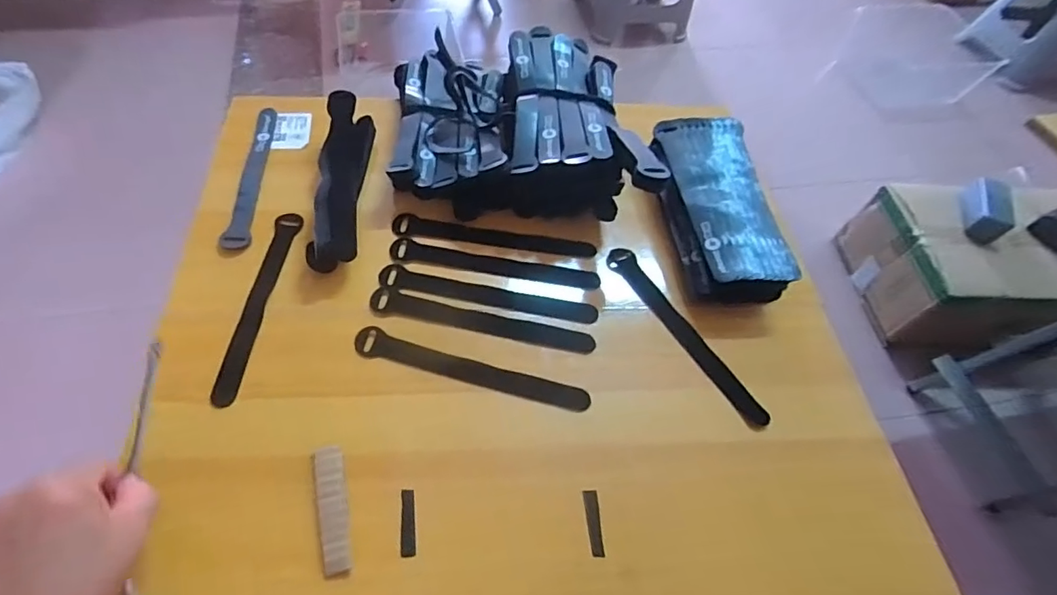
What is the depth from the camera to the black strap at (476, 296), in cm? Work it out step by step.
Edge pixels: (380, 273), (598, 317)
Physical size across the line of sight ≈ 20.2 cm
Size in pixels = sqrt((598 - 380)^2 + (317 - 273)^2) = 222 px
Focal length ≈ 530 px
Distance = focal length * physical size / size in pixels = 530 * 20.2 / 222 = 48.2 cm
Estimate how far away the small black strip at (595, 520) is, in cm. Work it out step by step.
Edge pixels: (589, 490), (598, 558)
Physical size across the line of sight ≈ 4.9 cm
Size in pixels = sqrt((598 - 589)^2 + (558 - 490)^2) = 69 px
Distance = focal length * physical size / size in pixels = 530 * 4.9 / 69 = 37.6 cm
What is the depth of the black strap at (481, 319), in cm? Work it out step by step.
Edge pixels: (371, 300), (595, 342)
Physical size across the line of sight ≈ 20.2 cm
Size in pixels = sqrt((595 - 371)^2 + (342 - 300)^2) = 228 px
Distance = focal length * physical size / size in pixels = 530 * 20.2 / 228 = 47.0 cm
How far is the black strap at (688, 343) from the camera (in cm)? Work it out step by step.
Edge pixels: (611, 249), (768, 426)
Physical size across the line of sight ≈ 21.1 cm
Size in pixels = sqrt((768 - 611)^2 + (426 - 249)^2) = 237 px
Distance = focal length * physical size / size in pixels = 530 * 21.1 / 237 = 47.2 cm
